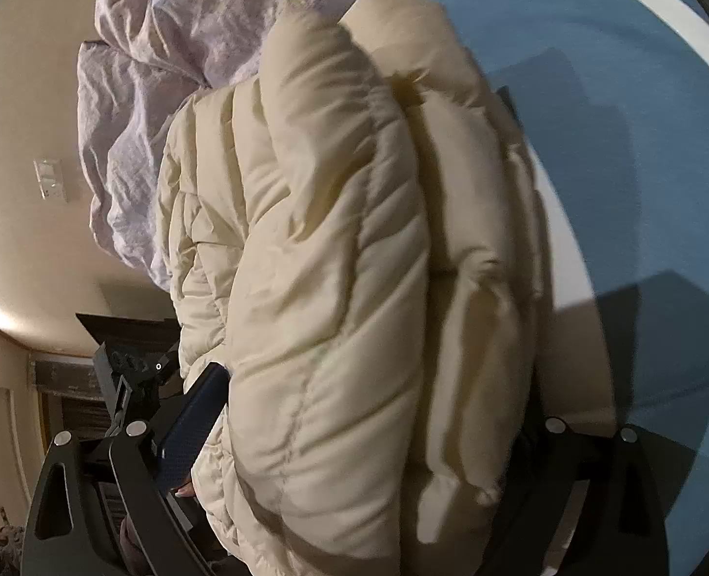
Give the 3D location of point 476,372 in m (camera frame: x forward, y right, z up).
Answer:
(0.063, 0.028, -0.020)

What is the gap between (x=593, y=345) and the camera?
0.251 ft

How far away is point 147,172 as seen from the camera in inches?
14.59

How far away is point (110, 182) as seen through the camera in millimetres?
381

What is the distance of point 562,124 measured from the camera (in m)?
0.083

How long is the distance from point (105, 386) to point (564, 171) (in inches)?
15.19

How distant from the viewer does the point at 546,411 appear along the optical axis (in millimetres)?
87

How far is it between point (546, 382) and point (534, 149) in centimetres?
8.9

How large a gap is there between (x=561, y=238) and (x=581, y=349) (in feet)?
0.132

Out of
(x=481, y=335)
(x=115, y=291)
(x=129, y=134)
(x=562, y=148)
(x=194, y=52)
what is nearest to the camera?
(x=481, y=335)

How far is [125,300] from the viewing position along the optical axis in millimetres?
1055

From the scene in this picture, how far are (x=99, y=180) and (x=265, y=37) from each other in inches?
17.09

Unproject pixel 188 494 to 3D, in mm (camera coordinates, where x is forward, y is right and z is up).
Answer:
(210, -162, -207)

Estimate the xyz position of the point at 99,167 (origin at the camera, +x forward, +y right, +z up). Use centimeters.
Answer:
(35.0, -44.8, 21.2)

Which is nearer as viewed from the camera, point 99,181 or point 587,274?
point 587,274

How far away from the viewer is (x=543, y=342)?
0.302 feet

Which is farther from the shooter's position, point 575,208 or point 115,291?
point 115,291

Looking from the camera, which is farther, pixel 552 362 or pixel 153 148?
pixel 153 148

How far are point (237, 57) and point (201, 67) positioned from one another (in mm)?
69

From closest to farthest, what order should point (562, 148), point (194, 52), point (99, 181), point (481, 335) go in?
point (481, 335) → point (562, 148) → point (194, 52) → point (99, 181)

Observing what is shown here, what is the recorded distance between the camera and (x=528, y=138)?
96 mm

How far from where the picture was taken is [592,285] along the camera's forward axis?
78mm
